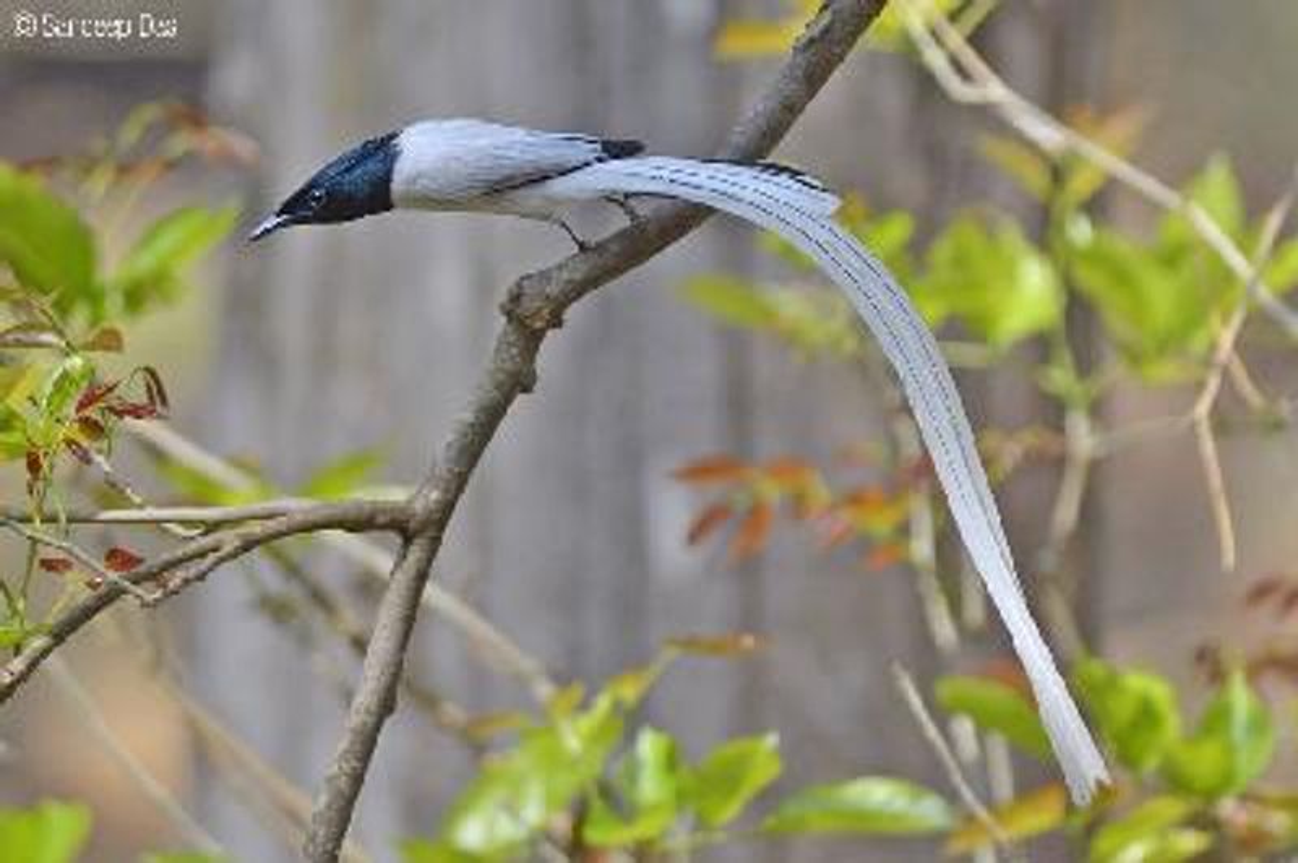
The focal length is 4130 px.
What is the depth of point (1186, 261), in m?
1.868
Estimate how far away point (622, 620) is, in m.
2.060
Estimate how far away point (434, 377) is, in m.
2.124
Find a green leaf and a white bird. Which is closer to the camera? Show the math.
Green leaf: pixel (862, 810), depth ≈ 160.5 cm
White bird: pixel (748, 198), depth ≈ 116.4 cm
Depths: 116.4 < 160.5
Closer: white bird
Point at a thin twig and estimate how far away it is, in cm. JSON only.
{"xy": [364, 560], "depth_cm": 183.4}
